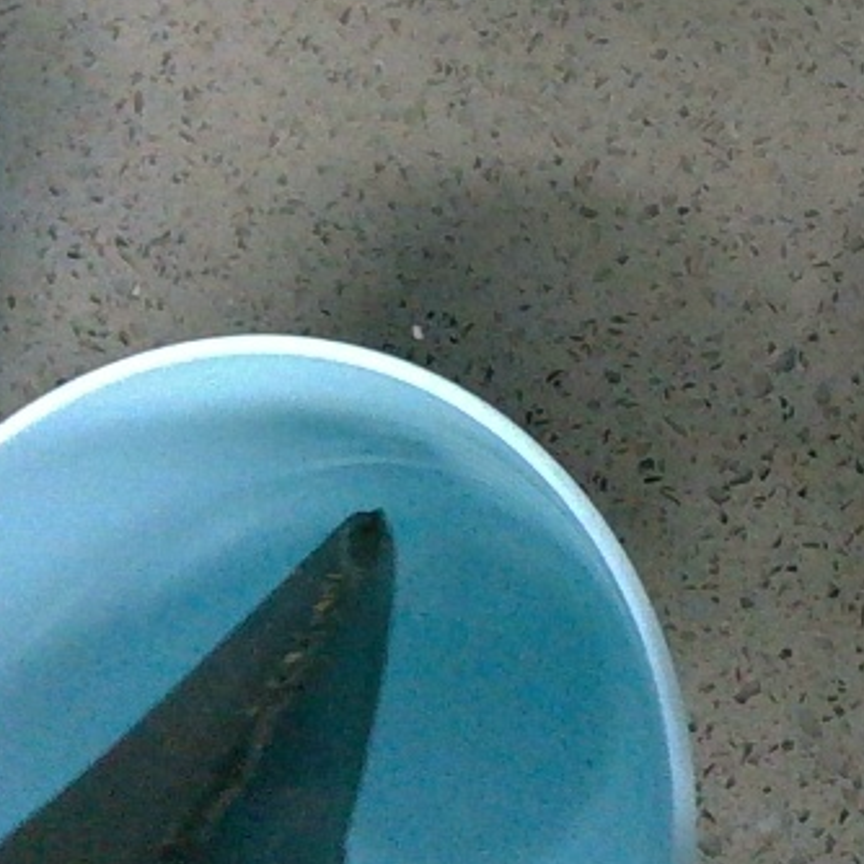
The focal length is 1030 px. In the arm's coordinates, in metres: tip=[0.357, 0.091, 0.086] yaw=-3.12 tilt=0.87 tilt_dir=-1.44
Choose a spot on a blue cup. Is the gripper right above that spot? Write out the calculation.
Blue cup: at (71, 575)
Spot straight below the gripper: (685, 587)
Error right in the image ≈ -0.069 m
Error up in the image ≈ -0.005 m
Image right, in the arm's axes = (cos(yaw), sin(yaw)) = (cos(-3.12), sin(-3.12)) = (-1.000, -0.022)
Image up, in the arm's axes = (-sin(yaw), cos(yaw)) = (0.022, -1.000)
Move = error right × image right + error up × image up = -0.069 × (-1.000, -0.022) + (-0.005) × (0.022, -1.000) = (0.069, 0.007) m
New position = tip + move = (0.357, 0.091) + (0.069, 0.007) = (0.426, 0.098) m
Length of the move = √(0.069² + 0.007²) = 0.069 m
Lined up (within 0.02 m)? 0.069 ≥ 0.02, so no
